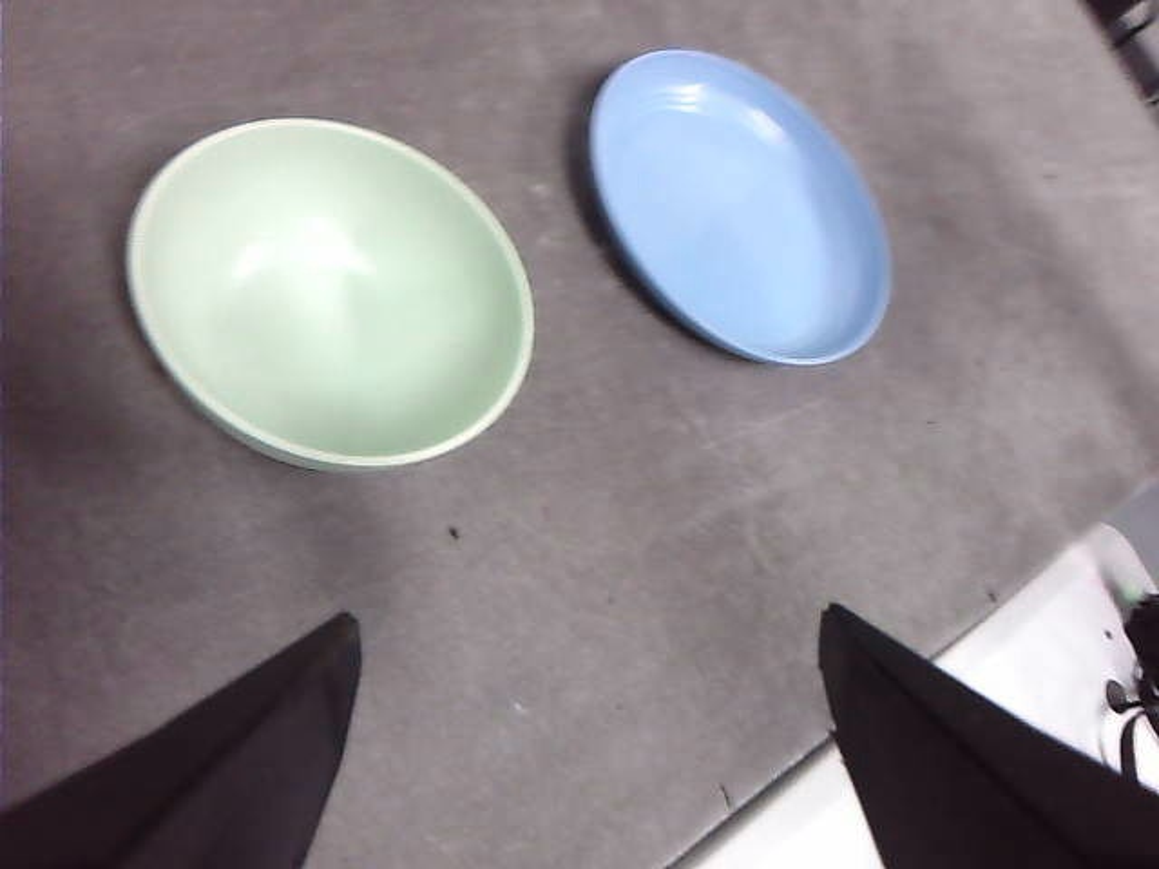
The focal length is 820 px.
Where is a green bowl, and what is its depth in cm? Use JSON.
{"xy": [328, 290], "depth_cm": 33.4}
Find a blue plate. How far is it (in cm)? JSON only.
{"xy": [737, 207], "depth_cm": 48.0}
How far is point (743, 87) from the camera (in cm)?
49.7
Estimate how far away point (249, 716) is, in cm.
9.1
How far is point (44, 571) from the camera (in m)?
0.26
